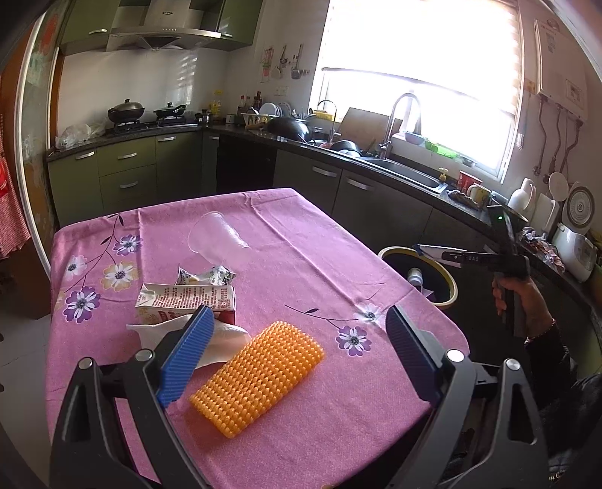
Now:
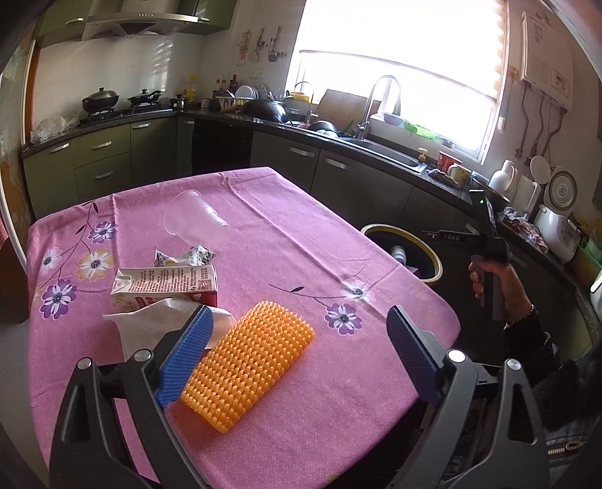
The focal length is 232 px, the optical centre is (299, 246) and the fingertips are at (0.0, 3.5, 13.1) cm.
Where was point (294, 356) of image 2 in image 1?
[303, 374]
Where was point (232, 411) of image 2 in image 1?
[241, 419]
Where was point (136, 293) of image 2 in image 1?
[159, 308]
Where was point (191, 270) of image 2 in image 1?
[212, 289]
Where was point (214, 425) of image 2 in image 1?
[222, 431]
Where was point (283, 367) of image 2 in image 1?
[291, 383]
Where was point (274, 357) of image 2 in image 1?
[283, 374]
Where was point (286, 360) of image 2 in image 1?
[294, 377]
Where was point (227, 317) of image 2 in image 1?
[243, 335]
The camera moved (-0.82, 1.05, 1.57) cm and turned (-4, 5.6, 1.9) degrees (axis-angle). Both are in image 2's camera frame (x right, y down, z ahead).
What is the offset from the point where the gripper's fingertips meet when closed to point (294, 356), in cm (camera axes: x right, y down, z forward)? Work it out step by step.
Same point in image 1: (303, 374)
Lens distortion: too large to triangulate
Estimated depth ≈ 19.9 cm
Right of the camera ≈ -0.4 cm
Down from the camera ≈ 10.3 cm
Offset = (right, down, depth) - fingertips = (-0.4, 10.3, 19.9) - (0.0, 3.5, 13.1) = (-0.4, 6.8, 6.8) cm
Between the fingers? no
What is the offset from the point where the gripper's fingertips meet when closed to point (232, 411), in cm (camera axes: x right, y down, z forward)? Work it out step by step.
Same point in image 1: (241, 419)
Lens distortion: too large to triangulate
Estimated depth ≈ 13.8 cm
Right of the camera ≈ -5.0 cm
Down from the camera ≈ 12.5 cm
Offset = (right, down, depth) - fingertips = (-5.0, 12.5, 13.8) - (0.0, 3.5, 13.1) = (-5.0, 9.0, 0.7) cm
Between the fingers? no
